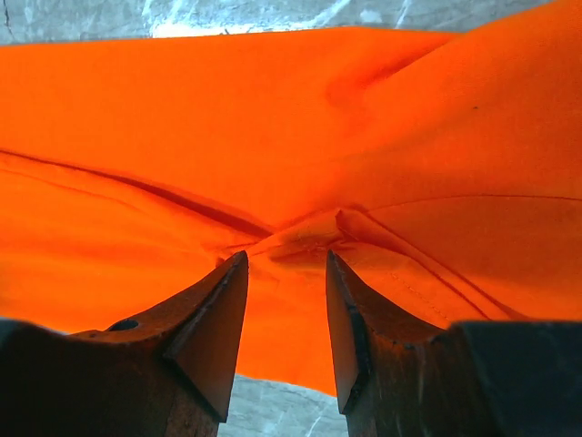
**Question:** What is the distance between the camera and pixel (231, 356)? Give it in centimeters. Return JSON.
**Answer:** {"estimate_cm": 11.7}

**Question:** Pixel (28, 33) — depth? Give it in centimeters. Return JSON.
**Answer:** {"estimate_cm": 19.4}

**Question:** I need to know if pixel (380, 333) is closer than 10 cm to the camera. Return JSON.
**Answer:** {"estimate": true}

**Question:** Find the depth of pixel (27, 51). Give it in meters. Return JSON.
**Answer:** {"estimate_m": 0.196}

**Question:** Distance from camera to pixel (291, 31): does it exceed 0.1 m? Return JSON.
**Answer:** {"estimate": true}

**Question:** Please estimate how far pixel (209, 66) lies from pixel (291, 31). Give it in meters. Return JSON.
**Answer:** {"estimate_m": 0.043}

